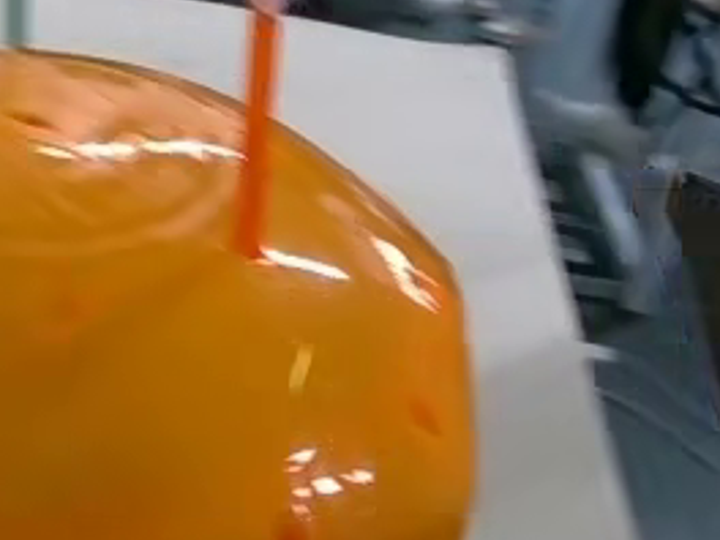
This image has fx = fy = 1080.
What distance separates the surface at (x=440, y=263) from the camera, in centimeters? The camera is 18.2 cm from the surface at (x=440, y=263).
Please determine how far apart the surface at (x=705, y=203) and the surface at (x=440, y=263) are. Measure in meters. 0.079 m
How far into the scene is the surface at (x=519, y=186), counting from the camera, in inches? It's 25.6 in away.
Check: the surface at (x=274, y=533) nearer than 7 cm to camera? No.
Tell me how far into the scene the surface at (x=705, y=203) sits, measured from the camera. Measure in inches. The surface at (x=705, y=203) sits about 4.2 in away.
